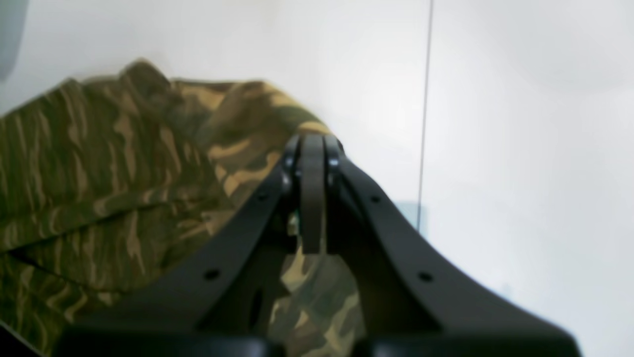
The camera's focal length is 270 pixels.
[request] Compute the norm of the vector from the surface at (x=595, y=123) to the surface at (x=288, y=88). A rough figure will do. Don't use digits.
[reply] twenty-one centimetres
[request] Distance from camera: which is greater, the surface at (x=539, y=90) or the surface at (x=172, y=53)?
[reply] the surface at (x=172, y=53)
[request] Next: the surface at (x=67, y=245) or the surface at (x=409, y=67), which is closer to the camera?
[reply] the surface at (x=409, y=67)
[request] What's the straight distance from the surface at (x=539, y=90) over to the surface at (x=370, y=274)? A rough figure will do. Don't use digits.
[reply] eighteen centimetres
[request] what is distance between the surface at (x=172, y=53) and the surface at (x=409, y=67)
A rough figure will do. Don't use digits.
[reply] twenty centimetres
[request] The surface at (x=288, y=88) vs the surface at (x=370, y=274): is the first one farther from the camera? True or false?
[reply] true
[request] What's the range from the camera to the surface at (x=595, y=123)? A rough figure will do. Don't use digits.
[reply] seventeen centimetres
